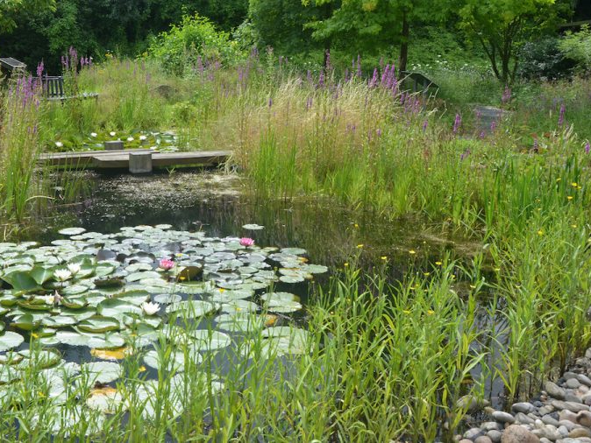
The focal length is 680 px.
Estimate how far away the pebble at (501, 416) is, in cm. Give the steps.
Opposite edges: (490, 414), (515, 419)
Actual size ≈ 9.1 cm
Size in the image = sqrt((515 - 490)^2 + (419 - 414)^2) = 25 px
Depth = focal length * actual size / size in the image = 680 * 9.1 / 25 = 247.5 cm
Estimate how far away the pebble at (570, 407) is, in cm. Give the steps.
Opposite edges: (550, 402), (588, 410)
Actual size ≈ 14.6 cm
Size in the image = sqrt((588 - 550)^2 + (410 - 402)^2) = 39 px
Depth = focal length * actual size / size in the image = 680 * 14.6 / 39 = 254.6 cm
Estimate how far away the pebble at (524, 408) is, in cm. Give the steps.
Opposite edges: (511, 407), (535, 407)
Actual size ≈ 8.9 cm
Size in the image = 535 - 511 = 24 px
Depth = focal length * actual size / size in the image = 680 * 8.9 / 24 = 252.2 cm
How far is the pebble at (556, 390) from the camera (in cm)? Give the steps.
Opposite edges: (544, 384), (566, 397)
Actual size ≈ 10.1 cm
Size in the image = sqrt((566 - 544)^2 + (397 - 384)^2) = 26 px
Depth = focal length * actual size / size in the image = 680 * 10.1 / 26 = 264.2 cm
